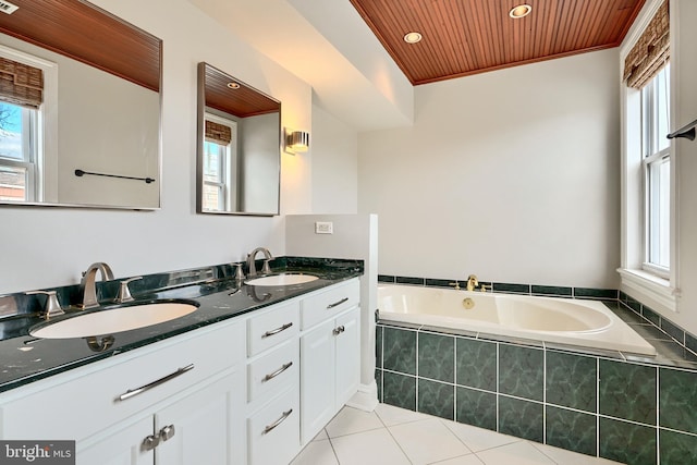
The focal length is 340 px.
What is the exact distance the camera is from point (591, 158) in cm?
276

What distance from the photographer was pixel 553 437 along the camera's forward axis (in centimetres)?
180

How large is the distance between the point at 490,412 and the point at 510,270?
1.43 meters

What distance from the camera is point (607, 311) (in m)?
2.34

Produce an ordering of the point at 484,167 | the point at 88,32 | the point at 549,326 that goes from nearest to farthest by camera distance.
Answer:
the point at 88,32
the point at 549,326
the point at 484,167

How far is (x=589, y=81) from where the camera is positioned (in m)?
2.76

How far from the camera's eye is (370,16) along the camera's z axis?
7.50 feet

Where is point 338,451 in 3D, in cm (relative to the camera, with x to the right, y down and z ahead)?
(-5, 112, 174)

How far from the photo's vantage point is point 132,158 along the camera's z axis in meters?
1.43

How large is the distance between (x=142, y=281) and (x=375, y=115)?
7.95 ft

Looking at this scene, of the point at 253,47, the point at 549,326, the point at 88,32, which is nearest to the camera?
the point at 88,32

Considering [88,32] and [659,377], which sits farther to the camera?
[659,377]

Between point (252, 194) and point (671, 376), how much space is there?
91.2 inches

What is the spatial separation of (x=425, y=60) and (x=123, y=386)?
3049 millimetres

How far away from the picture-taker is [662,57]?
6.50 ft

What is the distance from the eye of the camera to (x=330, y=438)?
6.08 ft

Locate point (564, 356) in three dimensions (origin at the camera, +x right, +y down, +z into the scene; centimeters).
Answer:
(113, 65, 178)

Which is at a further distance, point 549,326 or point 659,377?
point 549,326

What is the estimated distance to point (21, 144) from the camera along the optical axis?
1094 millimetres

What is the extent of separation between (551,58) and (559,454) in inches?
115

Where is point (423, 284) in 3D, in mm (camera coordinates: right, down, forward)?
(734, 514, 3340)

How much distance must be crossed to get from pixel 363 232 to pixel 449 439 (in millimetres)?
1264
